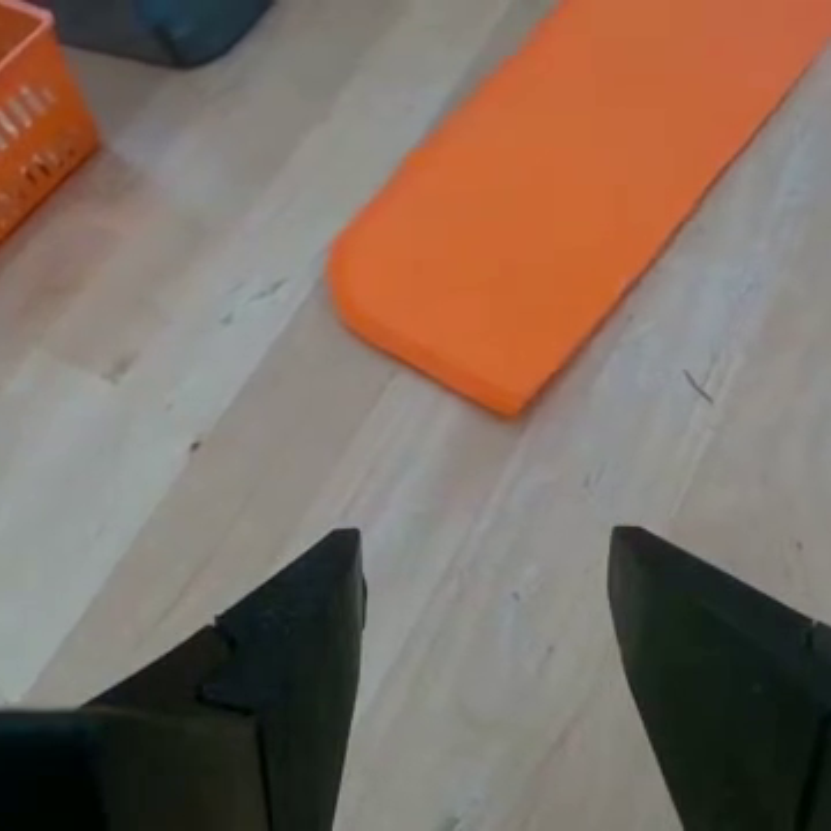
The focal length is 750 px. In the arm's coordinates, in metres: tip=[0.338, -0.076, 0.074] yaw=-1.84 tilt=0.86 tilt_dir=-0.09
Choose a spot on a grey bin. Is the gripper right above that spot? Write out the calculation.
Grey bin: pixel (111, 33)
Going straight down, the gripper lands at: (524, 664)
Offset right in the picture ~ -0.170 m
Offset up in the picture ~ 0.286 m
Picture right, in the arm's axes = (cos(yaw), sin(yaw)) = (cos(-1.84), sin(-1.84)) = (-0.266, -0.964)
Picture up, in the arm's axes = (-sin(yaw), cos(yaw)) = (0.964, -0.266)
Move = offset right * picture right + offset up * picture up = -0.170 * (-0.266, -0.964) + 0.286 * (0.964, -0.266) = (0.321, 0.088) m
New position = tip + move = (0.338, -0.076) + (0.321, 0.088) = (0.659, 0.012) m
Distance to move = sqrt(0.321**2 + 0.088**2) = 0.333 m
Lined up (within 0.02 m)? 0.333 >= 0.02, so no
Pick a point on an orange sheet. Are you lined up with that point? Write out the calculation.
Orange sheet: pixel (527, 215)
Going straight down, the gripper lands at: (524, 664)
Offset right in the picture ~ 0.011 m
Offset up in the picture ~ 0.141 m
Picture right, in the arm's axes = (cos(yaw), sin(yaw)) = (cos(-1.84), sin(-1.84)) = (-0.266, -0.964)
Picture up, in the arm's axes = (-sin(yaw), cos(yaw)) = (0.964, -0.266)
Move = offset right * picture right + offset up * picture up = 0.011 * (-0.266, -0.964) + 0.141 * (0.964, -0.266) = (0.133, -0.048) m
New position = tip + move = (0.338, -0.076) + (0.133, -0.048) = (0.471, -0.124) m
Distance to move = sqrt(0.133**2 + (-0.048)**2) = 0.141 m
Lined up (within 0.02 m)? 0.141 >= 0.02, so no
